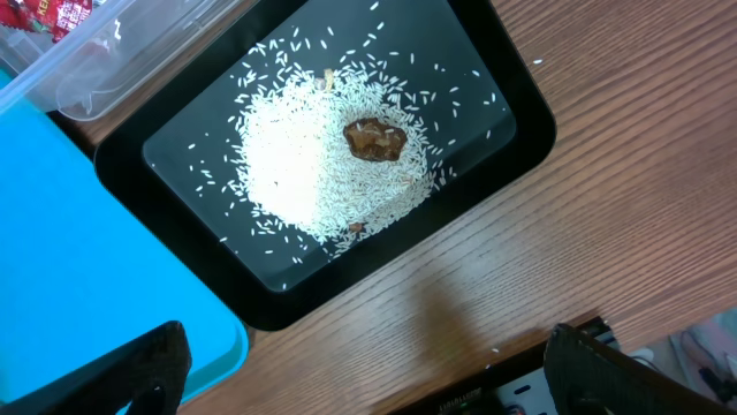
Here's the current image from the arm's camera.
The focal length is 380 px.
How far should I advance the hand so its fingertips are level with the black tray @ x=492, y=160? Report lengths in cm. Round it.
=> The black tray @ x=492, y=160 is 21 cm ahead.
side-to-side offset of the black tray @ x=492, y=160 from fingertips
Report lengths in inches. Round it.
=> 4 in to the right or so.
